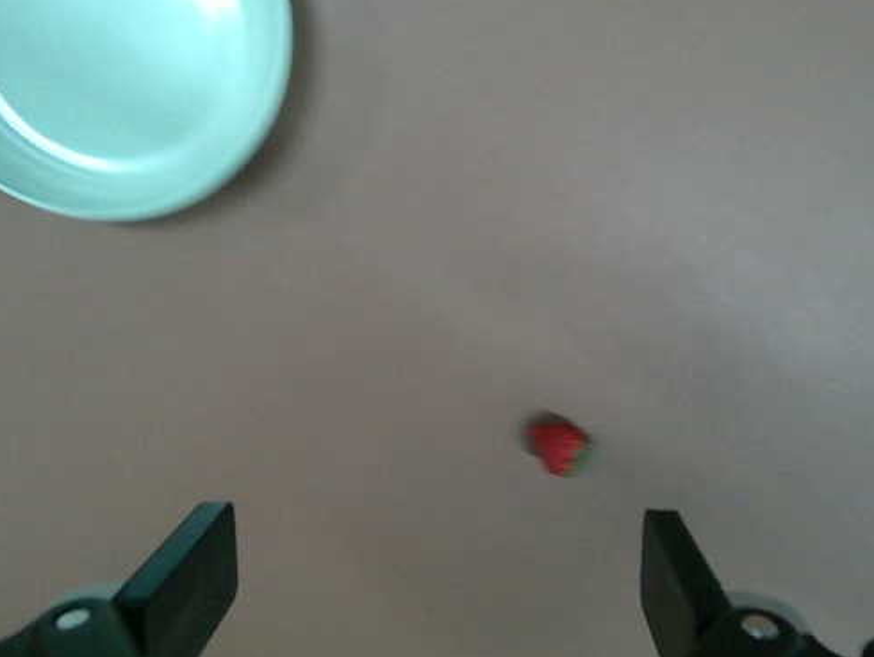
Q: Please give the horizontal and the vertical move that line up the jaws with the pale mint-green plate located at x=98, y=15. Answer in a sentence.
A: Move 189 mm to the left and 185 mm up.
Q: Should the hand be moved left or right to match up with the red strawberry located at x=562, y=447? Tell me briefly.
A: Right for the red strawberry located at x=562, y=447.
Q: Approach-axis distance from fingertips to the red strawberry located at x=562, y=447, please. Tell me briefly.
A: 235 mm or so.
